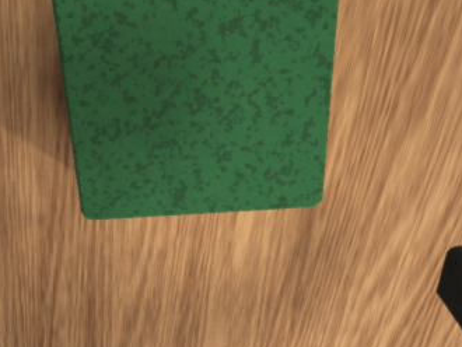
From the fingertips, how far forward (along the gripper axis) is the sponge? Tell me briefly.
Still 5.9 cm.
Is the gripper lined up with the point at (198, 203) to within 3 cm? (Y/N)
Y
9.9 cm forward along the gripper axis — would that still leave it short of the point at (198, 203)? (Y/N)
N
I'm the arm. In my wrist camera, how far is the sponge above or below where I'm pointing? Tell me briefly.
I'd say 3.6 cm up.
